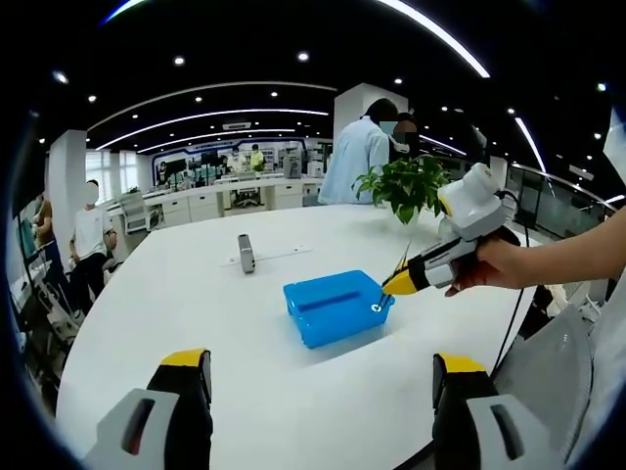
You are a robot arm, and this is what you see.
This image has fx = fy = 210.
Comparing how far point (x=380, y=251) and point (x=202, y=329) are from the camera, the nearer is point (x=202, y=329).
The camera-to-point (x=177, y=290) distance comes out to 407 mm.
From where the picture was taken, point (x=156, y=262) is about 522 mm away.
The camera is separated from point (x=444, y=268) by 201 mm.
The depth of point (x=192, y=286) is 430 mm.
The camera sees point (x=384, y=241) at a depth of 725 mm.
